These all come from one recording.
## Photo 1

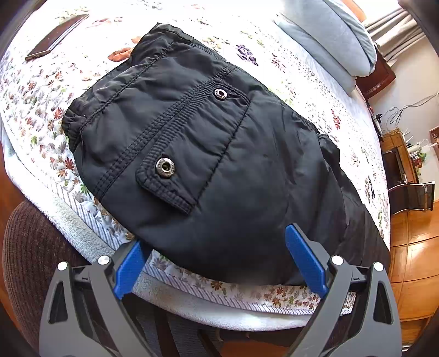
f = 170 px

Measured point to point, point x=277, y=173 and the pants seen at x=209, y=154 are 7.0 centimeters apart.
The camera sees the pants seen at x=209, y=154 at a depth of 11.5 centimeters.
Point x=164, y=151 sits 9.9 centimeters from the camera.
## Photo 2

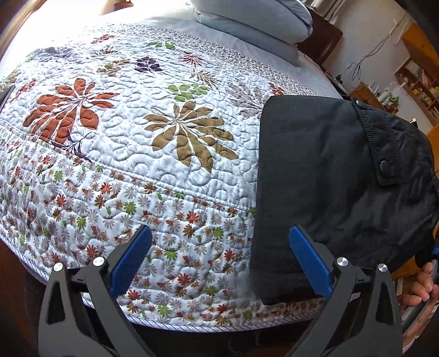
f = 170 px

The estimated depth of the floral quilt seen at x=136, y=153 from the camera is 17.9 centimeters.
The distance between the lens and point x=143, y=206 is 15.6 centimeters.
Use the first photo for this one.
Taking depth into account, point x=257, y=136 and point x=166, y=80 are 8.9 centimeters apart.
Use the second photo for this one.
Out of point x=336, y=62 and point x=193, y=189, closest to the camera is point x=193, y=189.
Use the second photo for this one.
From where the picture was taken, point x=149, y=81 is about 25.4 centimeters away.
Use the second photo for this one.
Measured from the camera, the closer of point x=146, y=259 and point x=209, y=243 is point x=146, y=259.
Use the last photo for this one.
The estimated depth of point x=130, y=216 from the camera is 14.6 centimeters.
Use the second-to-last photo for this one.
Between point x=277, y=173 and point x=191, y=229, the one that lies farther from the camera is point x=277, y=173.
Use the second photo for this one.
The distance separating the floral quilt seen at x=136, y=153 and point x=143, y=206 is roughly 6.6 centimeters.
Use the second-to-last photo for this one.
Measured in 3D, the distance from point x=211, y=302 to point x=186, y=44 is 27.0 centimeters.
